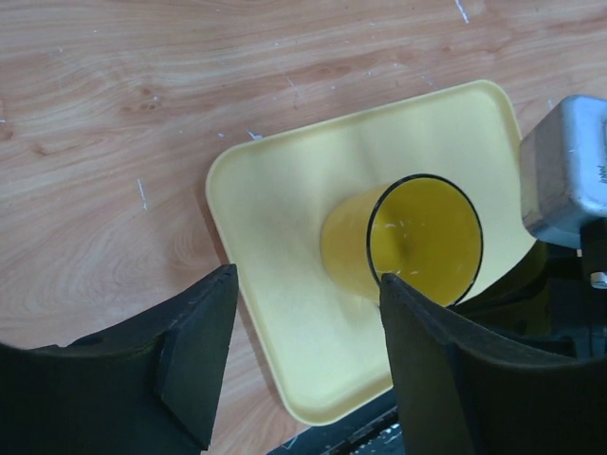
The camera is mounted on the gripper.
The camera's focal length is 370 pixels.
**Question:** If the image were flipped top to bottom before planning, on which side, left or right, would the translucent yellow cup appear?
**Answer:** right

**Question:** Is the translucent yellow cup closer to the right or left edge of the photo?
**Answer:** right

